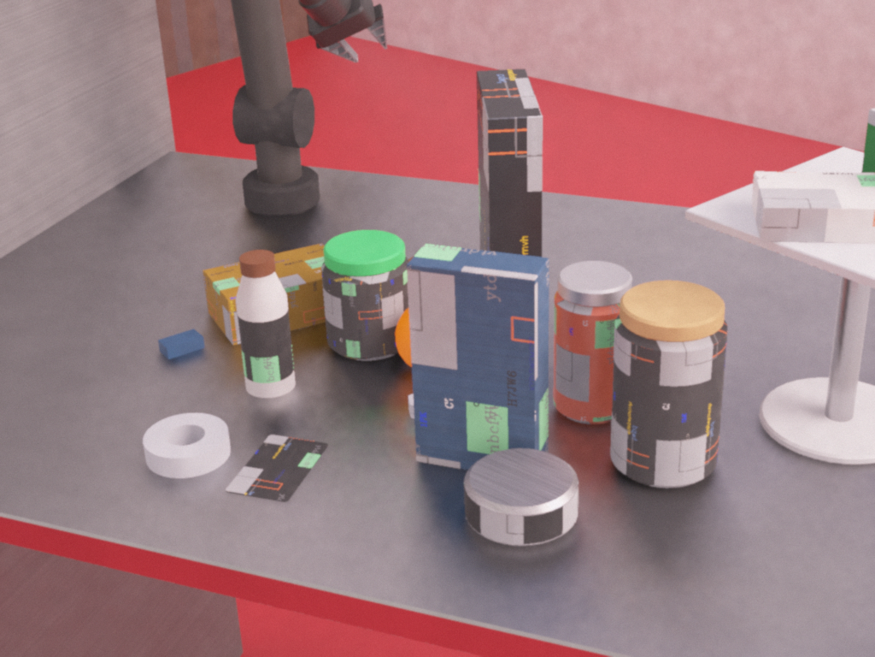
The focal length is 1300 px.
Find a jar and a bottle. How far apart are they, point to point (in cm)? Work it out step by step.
Jar: at (586, 339), depth: about 105.2 cm
Bottle: at (264, 327), depth: about 111.9 cm
Difference in the image plane: about 27.0 cm
Depth difference = 111.9 - 105.2 = 6.7 cm
Distance = sqrt(difference in the image plane^2 + depth difference^2) = sqrt(27.0^2 + 6.7^2) = 27.8 cm
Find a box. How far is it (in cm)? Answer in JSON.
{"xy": [509, 162], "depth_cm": 117.5}
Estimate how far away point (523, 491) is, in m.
0.951
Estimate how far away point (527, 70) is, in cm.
494.8
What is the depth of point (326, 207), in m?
1.541
